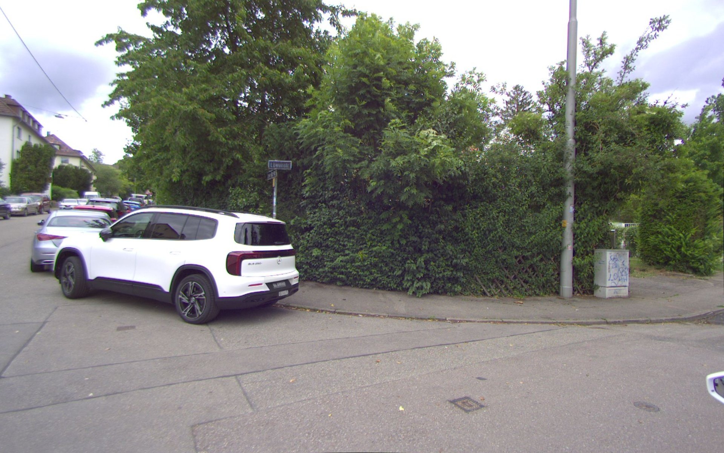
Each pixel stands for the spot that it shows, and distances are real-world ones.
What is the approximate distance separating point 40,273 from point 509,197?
1031cm

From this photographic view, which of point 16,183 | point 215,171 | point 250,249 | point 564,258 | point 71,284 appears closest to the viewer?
point 250,249

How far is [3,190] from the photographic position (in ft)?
136

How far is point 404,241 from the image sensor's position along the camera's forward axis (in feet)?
27.5

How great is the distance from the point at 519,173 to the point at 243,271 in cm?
626

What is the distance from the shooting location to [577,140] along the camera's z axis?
28.7ft

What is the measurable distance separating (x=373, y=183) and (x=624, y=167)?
233 inches

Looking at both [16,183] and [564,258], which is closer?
[564,258]

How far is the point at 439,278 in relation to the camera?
8.40m

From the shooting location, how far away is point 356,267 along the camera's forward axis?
8551 millimetres

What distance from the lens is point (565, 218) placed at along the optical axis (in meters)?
8.59

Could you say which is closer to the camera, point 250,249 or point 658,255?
point 250,249

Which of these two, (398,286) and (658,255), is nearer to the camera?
(398,286)

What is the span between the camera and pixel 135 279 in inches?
233

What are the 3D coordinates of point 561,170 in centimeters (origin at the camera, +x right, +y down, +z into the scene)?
(442, -128, 835)

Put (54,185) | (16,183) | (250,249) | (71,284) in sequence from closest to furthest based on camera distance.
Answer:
(250,249) → (71,284) → (16,183) → (54,185)

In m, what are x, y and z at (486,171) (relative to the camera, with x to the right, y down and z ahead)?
(2.77, -1.25, 8.43)

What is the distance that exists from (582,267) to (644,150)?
109 inches

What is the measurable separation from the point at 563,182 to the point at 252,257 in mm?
7038

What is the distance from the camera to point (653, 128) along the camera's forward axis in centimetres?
821

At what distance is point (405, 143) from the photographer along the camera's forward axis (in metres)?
7.63

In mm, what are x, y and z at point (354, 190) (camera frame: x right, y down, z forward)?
(-250, -882, 8728)

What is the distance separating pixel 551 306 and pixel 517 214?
6.93ft
